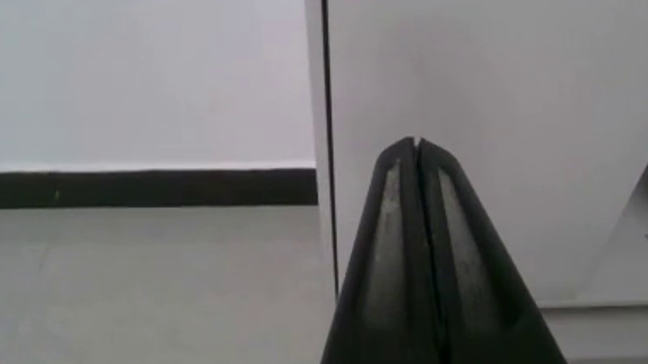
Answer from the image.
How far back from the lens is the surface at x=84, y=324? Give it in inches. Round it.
approx. 22 inches

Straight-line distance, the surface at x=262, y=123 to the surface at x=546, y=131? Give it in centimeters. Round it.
approx. 33 centimeters

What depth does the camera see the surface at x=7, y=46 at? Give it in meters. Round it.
approx. 0.52 meters

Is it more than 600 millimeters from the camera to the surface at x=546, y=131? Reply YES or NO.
NO

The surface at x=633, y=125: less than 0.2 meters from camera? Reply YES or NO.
NO

